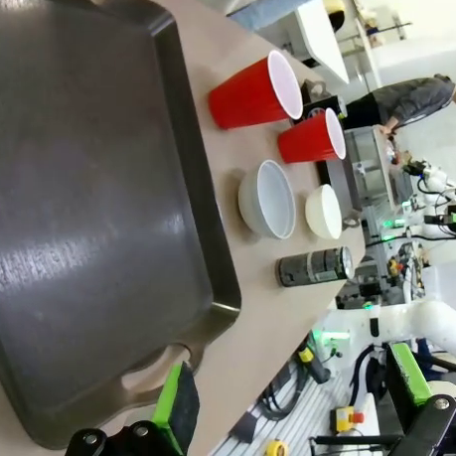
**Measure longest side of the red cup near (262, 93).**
4.8 inches

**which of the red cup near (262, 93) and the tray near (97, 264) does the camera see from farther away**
The red cup

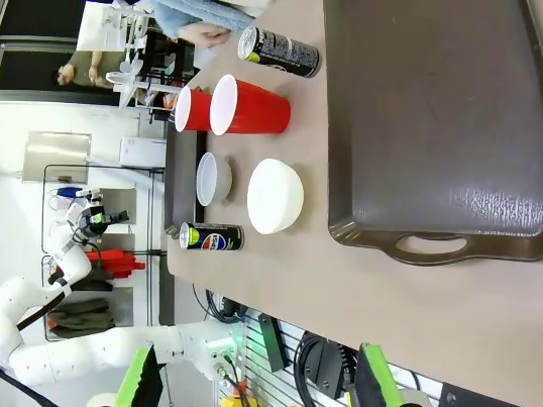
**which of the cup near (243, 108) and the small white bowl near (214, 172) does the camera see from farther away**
The small white bowl

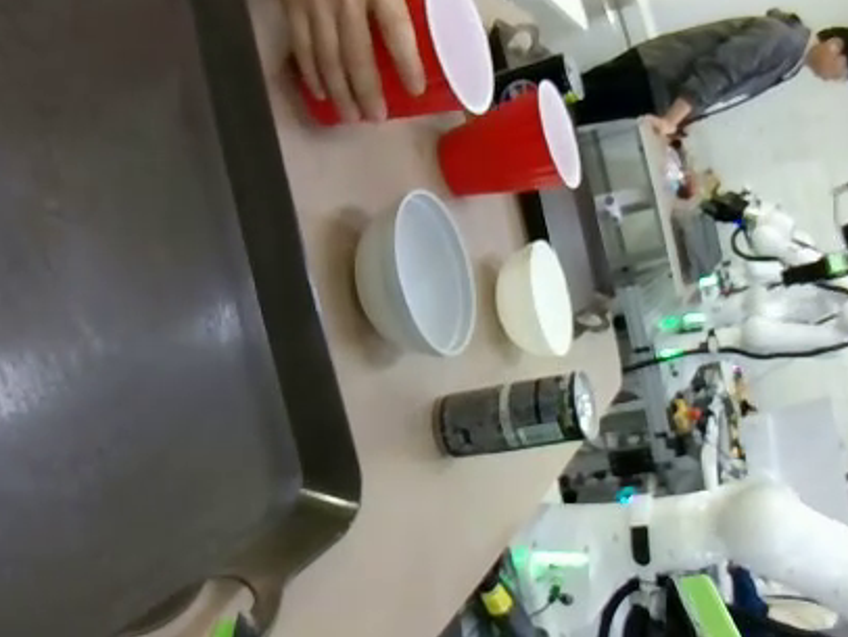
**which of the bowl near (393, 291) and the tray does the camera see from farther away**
The bowl

